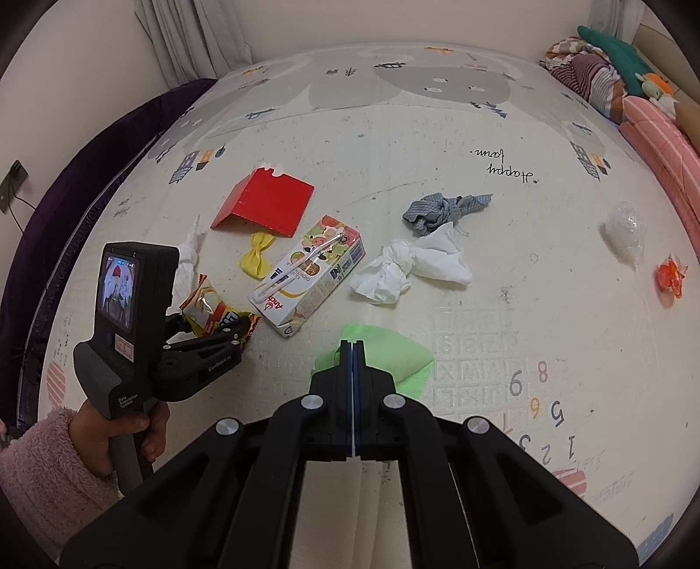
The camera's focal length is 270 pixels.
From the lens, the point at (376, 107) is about 16 inches away.
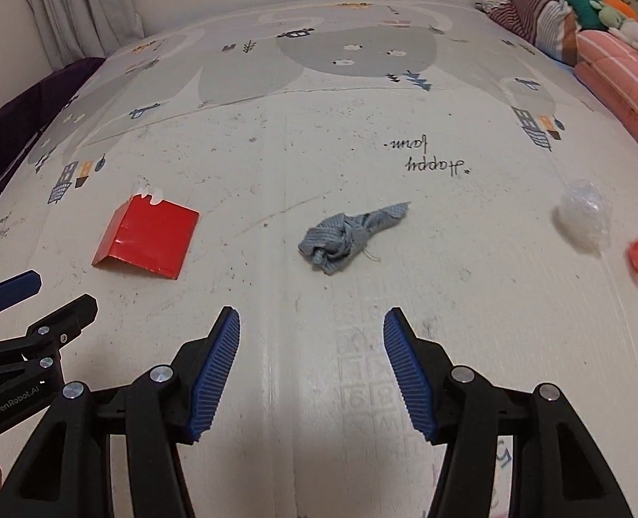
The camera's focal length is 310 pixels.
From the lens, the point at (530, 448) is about 2 inches away.
